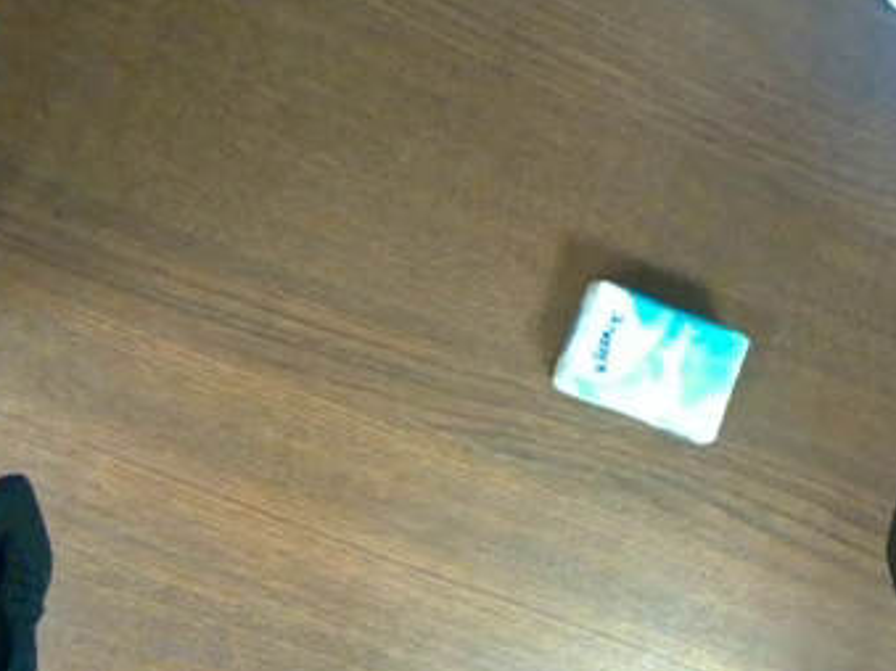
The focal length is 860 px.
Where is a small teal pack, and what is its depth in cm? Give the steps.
Pixel: (651, 360)
Edge pixels: (575, 333), (727, 392)
Span in pixels = sqrt((727 - 575)^2 + (392 - 333)^2) = 163 px
Actual span ≈ 7.3 cm
Distance from the camera = focal length * actual span / span in pixels = 860 * 7.3 / 163 = 38.5 cm
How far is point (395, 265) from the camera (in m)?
0.40
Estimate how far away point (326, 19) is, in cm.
41.1
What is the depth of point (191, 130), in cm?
39.5
